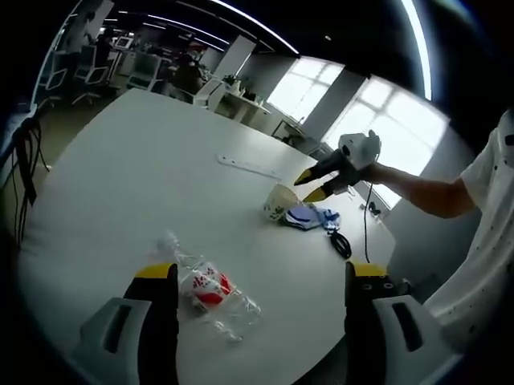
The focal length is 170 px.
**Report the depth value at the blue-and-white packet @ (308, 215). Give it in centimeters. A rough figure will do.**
around 55 centimeters

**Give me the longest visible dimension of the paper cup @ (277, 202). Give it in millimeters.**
around 89 millimeters

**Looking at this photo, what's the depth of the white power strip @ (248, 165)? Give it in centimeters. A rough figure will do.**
around 62 centimeters

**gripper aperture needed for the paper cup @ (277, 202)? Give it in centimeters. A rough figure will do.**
around 6 centimeters

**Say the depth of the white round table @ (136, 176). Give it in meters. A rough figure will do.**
around 0.27 meters

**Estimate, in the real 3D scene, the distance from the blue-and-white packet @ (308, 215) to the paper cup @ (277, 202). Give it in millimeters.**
around 209 millimeters

